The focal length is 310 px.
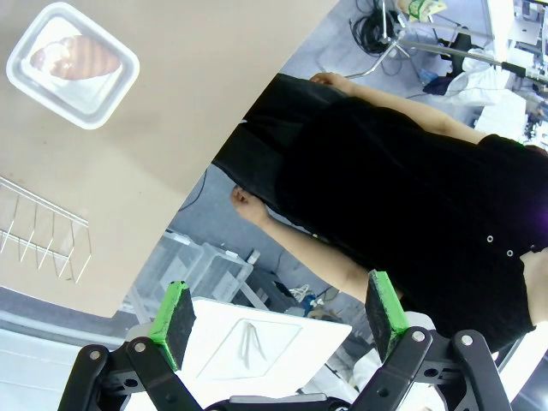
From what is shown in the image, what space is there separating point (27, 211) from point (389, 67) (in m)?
2.476

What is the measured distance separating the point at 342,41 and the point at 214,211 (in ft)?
4.511

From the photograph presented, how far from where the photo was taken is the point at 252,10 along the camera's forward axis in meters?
0.512

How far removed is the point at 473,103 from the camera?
78.84 inches

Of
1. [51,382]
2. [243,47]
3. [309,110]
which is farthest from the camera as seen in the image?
[51,382]

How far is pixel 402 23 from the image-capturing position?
1.762 m

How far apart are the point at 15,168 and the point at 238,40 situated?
461 mm

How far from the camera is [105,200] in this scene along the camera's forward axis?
515 millimetres

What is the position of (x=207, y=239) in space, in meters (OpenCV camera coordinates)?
(-0.407, 0.162, 1.875)

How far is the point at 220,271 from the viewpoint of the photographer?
2007 mm

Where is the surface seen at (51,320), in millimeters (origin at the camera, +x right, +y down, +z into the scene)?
(-1282, 622, 1394)

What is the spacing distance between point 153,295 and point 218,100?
151.6cm

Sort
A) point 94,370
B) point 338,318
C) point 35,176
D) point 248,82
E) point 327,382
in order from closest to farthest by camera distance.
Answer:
1. point 94,370
2. point 35,176
3. point 248,82
4. point 327,382
5. point 338,318

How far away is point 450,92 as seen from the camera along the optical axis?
2.094 metres

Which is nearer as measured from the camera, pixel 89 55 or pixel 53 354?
pixel 89 55

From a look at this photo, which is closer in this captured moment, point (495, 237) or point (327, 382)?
point (495, 237)

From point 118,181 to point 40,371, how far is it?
1.381 meters

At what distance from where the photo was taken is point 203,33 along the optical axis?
0.483 m

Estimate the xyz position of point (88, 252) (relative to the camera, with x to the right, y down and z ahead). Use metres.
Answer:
(-0.362, 0.077, 0.531)

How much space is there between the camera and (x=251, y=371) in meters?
1.142

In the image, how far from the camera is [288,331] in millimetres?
1170

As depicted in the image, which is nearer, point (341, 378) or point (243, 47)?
point (243, 47)

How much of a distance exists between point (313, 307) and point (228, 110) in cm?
278.4
